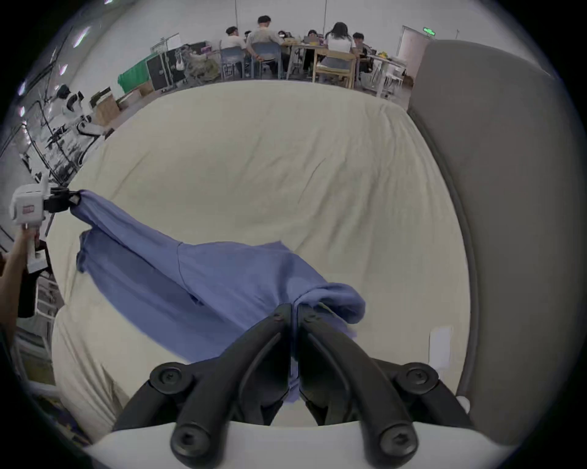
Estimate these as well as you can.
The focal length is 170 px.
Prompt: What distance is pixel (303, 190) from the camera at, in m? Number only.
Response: 0.337

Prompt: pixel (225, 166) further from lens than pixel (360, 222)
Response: Yep.

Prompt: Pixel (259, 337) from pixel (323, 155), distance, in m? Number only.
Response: 0.411

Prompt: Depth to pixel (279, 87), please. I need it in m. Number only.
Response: 0.707

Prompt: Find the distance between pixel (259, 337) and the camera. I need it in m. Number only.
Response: 0.078

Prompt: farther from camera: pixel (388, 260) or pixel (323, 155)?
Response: pixel (323, 155)

